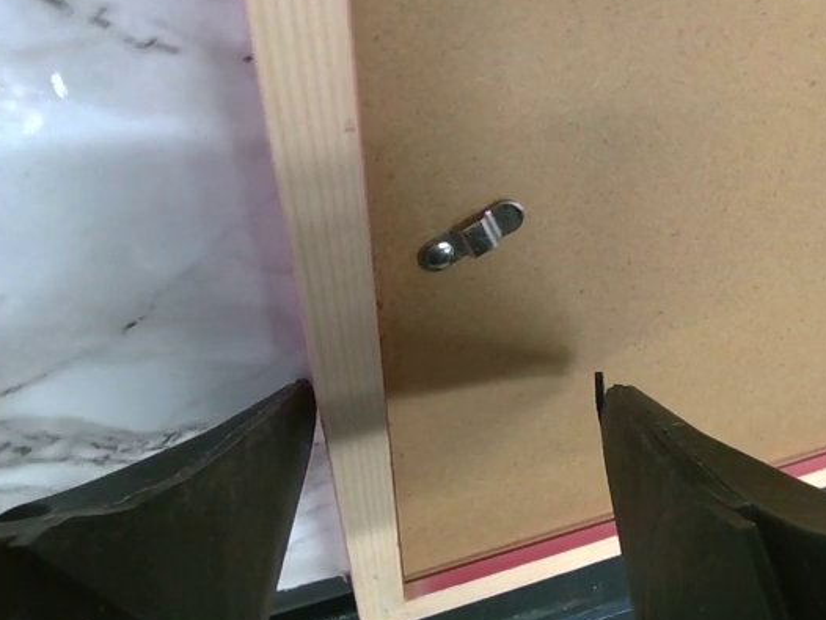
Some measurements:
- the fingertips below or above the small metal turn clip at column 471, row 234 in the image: below
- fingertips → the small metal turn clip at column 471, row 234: 1.6 inches
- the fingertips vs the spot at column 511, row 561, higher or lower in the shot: higher
